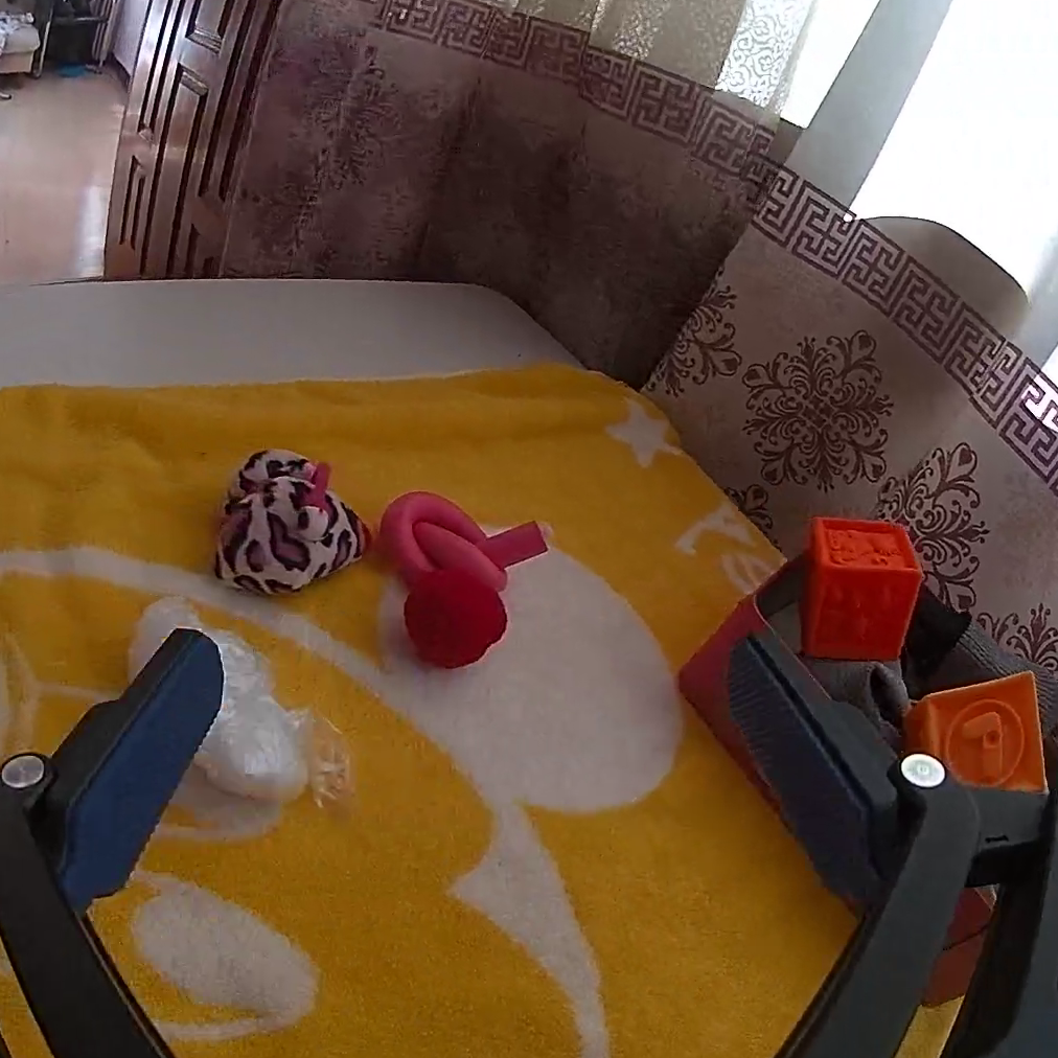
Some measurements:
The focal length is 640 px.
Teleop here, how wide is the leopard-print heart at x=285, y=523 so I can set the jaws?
6.0 cm
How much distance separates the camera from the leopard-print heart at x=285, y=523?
23.6 cm
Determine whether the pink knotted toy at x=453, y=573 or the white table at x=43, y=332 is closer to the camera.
The pink knotted toy
